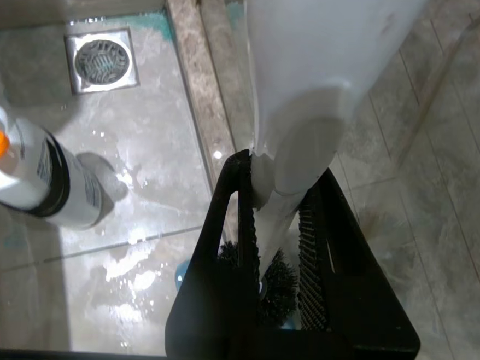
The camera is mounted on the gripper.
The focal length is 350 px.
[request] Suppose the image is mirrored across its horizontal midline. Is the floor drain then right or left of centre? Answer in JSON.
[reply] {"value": "left"}
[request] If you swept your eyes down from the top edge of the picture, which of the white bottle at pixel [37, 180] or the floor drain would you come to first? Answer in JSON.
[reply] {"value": "the floor drain"}
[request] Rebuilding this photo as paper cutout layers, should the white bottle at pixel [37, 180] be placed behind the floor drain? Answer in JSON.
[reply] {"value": "no"}
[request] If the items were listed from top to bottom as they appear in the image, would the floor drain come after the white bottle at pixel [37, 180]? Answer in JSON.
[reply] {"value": "no"}
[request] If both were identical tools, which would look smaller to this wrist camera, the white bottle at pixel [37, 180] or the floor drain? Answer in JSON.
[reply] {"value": "the floor drain"}
